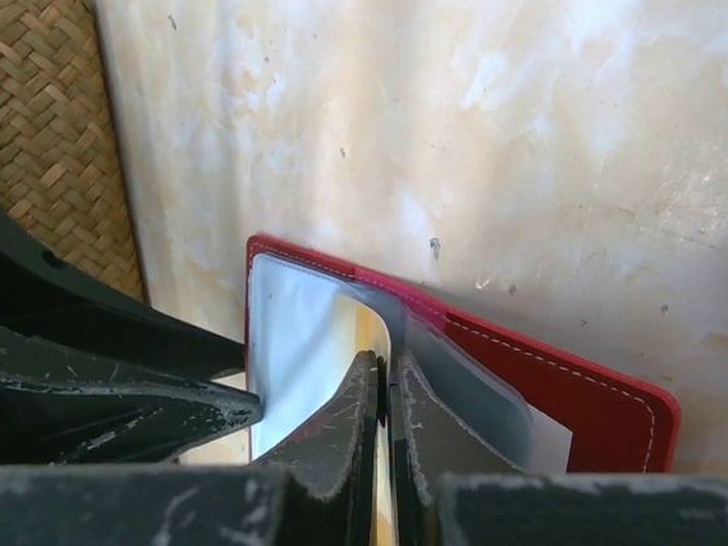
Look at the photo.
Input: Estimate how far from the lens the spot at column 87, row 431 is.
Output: about 18.3 centimeters
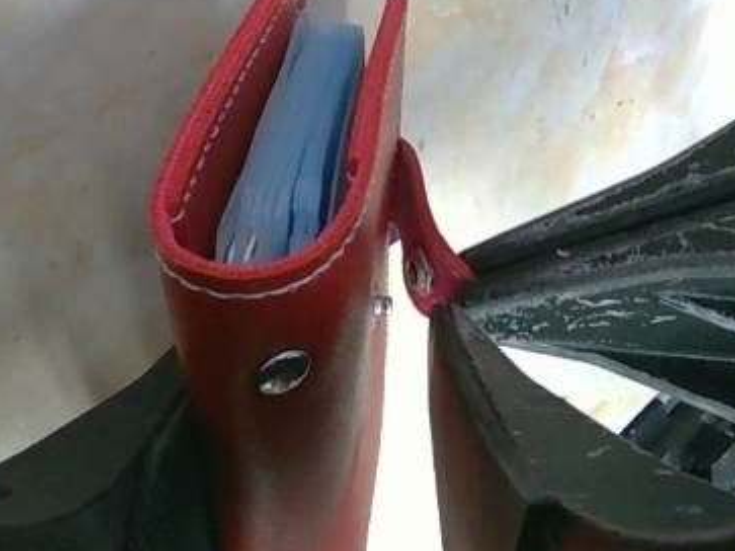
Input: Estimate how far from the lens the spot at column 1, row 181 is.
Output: about 13.5 centimeters
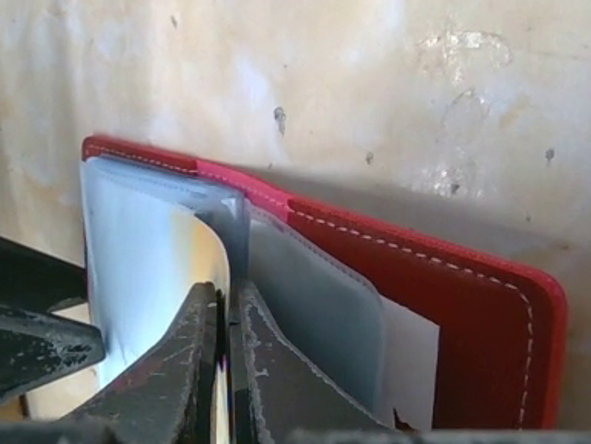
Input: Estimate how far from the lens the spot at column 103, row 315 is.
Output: about 20.2 centimeters
